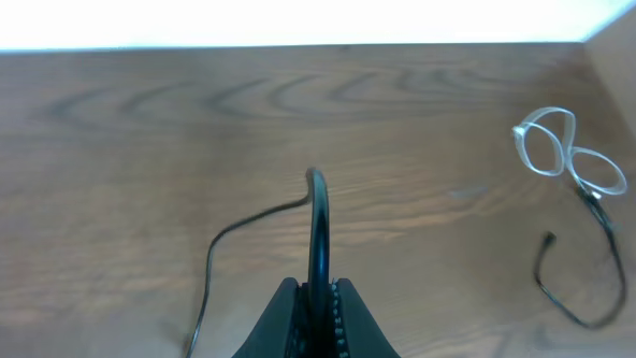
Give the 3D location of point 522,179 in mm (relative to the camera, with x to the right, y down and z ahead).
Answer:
(374, 0, 634)

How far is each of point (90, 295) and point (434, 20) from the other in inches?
26.62

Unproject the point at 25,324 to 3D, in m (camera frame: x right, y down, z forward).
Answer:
(-0.309, 0.153, 0.367)

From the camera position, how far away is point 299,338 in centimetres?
7.9

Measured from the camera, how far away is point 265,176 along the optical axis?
498 millimetres

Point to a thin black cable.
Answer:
[284,208]

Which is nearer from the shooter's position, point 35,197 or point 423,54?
point 35,197

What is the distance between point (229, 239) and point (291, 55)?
0.323 meters

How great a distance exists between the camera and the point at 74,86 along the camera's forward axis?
467 mm

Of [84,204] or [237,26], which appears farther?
[237,26]

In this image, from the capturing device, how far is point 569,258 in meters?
0.599

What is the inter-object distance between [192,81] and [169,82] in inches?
1.30

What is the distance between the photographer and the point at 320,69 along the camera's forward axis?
0.592 metres

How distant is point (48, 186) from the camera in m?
0.417

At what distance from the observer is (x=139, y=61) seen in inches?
19.86

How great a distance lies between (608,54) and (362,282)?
81.9cm

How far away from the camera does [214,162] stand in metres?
0.484

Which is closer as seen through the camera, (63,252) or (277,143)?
(63,252)
